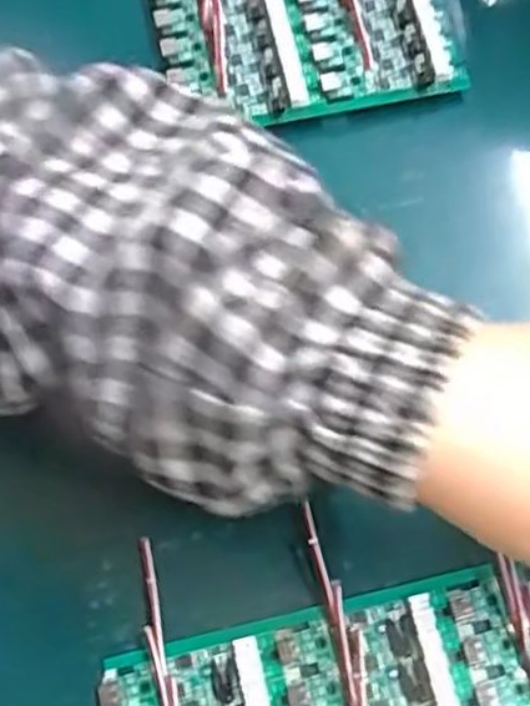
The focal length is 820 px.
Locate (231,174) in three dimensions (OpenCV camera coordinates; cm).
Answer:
(-0.8, -4.5, 22.5)

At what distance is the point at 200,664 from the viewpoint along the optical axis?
28.1cm

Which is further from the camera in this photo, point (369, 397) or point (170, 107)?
point (170, 107)

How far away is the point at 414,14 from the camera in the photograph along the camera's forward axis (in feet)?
1.230

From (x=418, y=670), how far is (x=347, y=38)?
26.8 centimetres

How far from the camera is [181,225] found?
21.8 centimetres

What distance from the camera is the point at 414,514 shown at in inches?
11.72

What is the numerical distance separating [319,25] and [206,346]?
0.235 m

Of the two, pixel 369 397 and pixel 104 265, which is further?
pixel 104 265

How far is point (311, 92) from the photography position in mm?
366

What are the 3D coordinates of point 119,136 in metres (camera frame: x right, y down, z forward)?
(-0.042, -0.062, 0.260)

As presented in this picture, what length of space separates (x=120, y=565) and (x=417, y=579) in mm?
109

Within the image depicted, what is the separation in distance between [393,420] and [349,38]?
23.6 cm

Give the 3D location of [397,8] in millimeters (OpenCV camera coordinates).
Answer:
(59, -147, 379)

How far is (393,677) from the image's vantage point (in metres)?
0.272

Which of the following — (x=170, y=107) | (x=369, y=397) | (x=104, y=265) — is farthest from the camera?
(x=170, y=107)

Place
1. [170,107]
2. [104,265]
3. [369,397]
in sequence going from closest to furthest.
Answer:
[369,397], [104,265], [170,107]

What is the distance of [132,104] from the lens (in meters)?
0.265

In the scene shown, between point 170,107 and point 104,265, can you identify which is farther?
point 170,107

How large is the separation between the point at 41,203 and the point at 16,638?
0.164 meters

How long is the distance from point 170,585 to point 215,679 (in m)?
0.038

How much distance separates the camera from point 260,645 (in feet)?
0.919

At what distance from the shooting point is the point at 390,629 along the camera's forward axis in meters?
0.278
